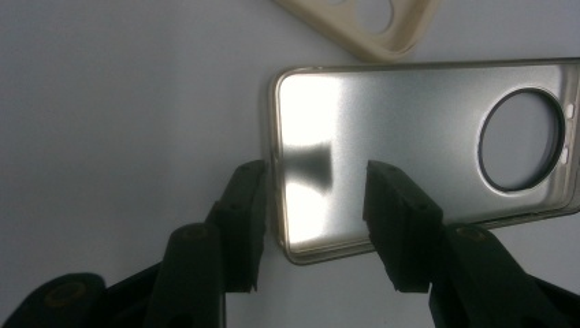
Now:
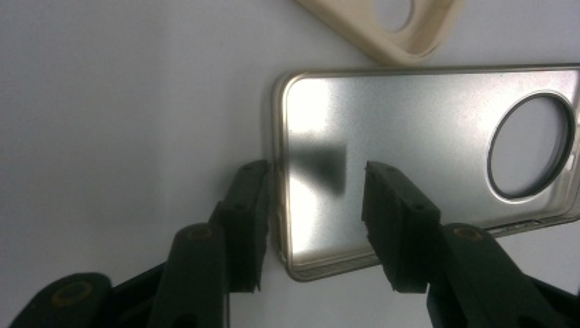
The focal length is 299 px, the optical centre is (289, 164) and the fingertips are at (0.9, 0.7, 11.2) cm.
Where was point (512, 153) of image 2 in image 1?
[503, 147]
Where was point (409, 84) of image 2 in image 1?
[395, 79]
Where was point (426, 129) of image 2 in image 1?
[414, 122]
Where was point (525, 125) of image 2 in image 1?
[514, 119]
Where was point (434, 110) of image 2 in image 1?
[421, 104]
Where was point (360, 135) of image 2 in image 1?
[351, 128]
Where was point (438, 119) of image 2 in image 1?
[426, 113]
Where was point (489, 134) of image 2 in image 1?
[477, 128]
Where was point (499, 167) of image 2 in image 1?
[492, 160]
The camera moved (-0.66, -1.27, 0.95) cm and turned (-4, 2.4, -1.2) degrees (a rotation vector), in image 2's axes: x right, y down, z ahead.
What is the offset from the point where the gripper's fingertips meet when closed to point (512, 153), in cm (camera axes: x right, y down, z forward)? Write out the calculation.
In image 1: (503, 147)
Lens distortion: small
Corrected for the turn = (503, 147) rotated by (4, -2.4, 1.2) degrees = (486, 131)
Disparity in x = 486 − 512 = -26 px
Pixels from centre = 486 − 289 = 197 px
Depth = (focal length × move right − pixels from centre × move ahead) / disparity = (299 × (-0.66) − 197 × 0.95) / (-26) = (-197.34 − 187.15) / (-26) = -384.49 / (-26) = 14.8 cm
Right of the camera ≈ 11.2 cm
Down from the camera ≈ -0.5 cm
Offset = (right, down, depth) − fingertips = (11.2, -0.5, 14.8) − (0.9, 0.7, 11.2) = (10.3, -1.2, 3.6) cm
Between the fingers? no
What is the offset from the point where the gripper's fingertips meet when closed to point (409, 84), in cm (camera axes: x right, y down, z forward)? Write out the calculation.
In image 1: (395, 79)
Lens distortion: small
Corrected for the turn = (395, 79) rotated by (4, -2.4, 1.2) degrees = (385, 59)
Disparity in y = 59 − 84 = -25 px
Pixels from centre = 59 − 164 = -105 px
Depth = (focal length × move down − pixels from centre × move ahead) / disparity = (299 × (-1.27) − (-105) × 0.95) / (-25) = (-379.73 − (-99.75)) / (-25) = -279.98 / (-25) = 11.2 cm
Right of the camera = (x − centre x) × depth / focal length = (409 − 289) × 11.2 / 299 = 4.5 cm
Down from the camera = (y − centre y) × depth / focal length = (84 − 164) × 11.2 / 299 = -3.0 cm
Offset = (right, down, depth) − fingertips = (4.5, -3.0, 11.2) − (0.9, 0.7, 11.2) = (3.6, -3.7, 0.0) cm
Between the fingers? no
